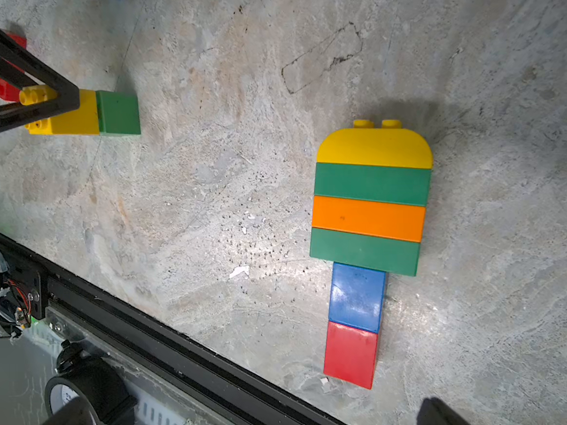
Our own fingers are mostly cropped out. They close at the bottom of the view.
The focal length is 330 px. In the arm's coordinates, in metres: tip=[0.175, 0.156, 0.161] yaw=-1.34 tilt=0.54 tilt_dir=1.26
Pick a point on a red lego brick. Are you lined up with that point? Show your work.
Red lego brick: pixel (350, 343)
Where the gripper would land: (345, 281)
Offset right in the picture ≈ 0.005 m
Offset up in the picture ≈ -0.039 m
Picture right, in the arm's axes = (cos(yaw), sin(yaw)) = (cos(-1.34), sin(-1.34)) = (0.229, -0.973)
Picture up, in the arm's axes = (-sin(yaw), cos(yaw)) = (0.973, 0.229)
Move = offset right × picture right + offset up × picture up = 0.005 × (0.229, -0.973) + (-0.039) × (0.973, 0.229) = (-0.037, -0.014) m
Goal = tip + move = (0.175, 0.156) + (-0.037, -0.014) = (0.138, 0.142) m
Length of the move = √((-0.037)² + (-0.014)²) = 0.040 m
Lined up (within 0.02 m)? 0.040 ≥ 0.02, so no
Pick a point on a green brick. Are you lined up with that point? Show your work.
Green brick: pixel (383, 254)
Where the gripper would land: (345, 281)
Offset right in the picture ≈ 0.020 m
Offset up in the picture ≈ 0.019 m
Picture right, in the arm's axes = (cos(yaw), sin(yaw)) = (cos(-1.34), sin(-1.34)) = (0.229, -0.973)
Picture up, in the arm's axes = (-sin(yaw), cos(yaw)) = (0.973, 0.229)
Move = offset right × picture right + offset up × picture up = 0.020 × (0.229, -0.973) + 0.019 × (0.973, 0.229) = (0.023, -0.015) m
Goal = tip + move = (0.175, 0.156) + (0.023, -0.015) = (0.198, 0.141) m
Length of the move = √(0.023² + (-0.015)²) = 0.027 m
Lined up (within 0.02 m)? 0.027 ≥ 0.02, so no
